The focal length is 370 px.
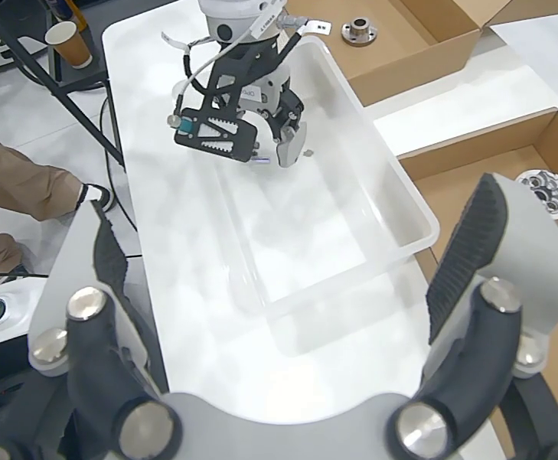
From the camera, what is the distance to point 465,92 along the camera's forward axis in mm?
474

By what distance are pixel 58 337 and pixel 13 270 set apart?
4.223ft

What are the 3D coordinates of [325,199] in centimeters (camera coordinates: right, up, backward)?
(5.4, 3.3, -45.0)

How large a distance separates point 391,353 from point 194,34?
0.542 metres

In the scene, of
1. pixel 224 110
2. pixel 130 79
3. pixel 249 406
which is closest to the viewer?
pixel 224 110

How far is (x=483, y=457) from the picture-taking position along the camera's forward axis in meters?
0.350

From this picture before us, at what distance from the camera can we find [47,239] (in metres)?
1.177

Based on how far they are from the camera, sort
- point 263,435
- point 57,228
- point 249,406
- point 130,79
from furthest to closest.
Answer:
point 57,228 → point 130,79 → point 249,406 → point 263,435

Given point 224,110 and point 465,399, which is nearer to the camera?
point 465,399

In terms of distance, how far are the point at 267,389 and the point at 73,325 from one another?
34.4 centimetres

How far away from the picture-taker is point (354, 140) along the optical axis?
429 mm

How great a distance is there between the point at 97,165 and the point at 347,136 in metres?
1.062

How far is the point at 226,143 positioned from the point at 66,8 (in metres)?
0.874

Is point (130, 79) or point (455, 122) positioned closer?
point (455, 122)

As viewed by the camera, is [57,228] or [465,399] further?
[57,228]

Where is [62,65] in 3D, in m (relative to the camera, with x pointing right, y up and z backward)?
(-0.543, 0.396, -0.870)

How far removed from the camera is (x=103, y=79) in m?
0.845

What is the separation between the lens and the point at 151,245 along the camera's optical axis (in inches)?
18.09

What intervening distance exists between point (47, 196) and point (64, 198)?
4.5 centimetres

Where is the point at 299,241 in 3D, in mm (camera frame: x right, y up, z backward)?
(22, -16, -438)

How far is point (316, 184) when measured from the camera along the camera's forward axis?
456 mm

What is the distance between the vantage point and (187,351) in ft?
1.365

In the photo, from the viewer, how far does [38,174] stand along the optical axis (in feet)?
3.414
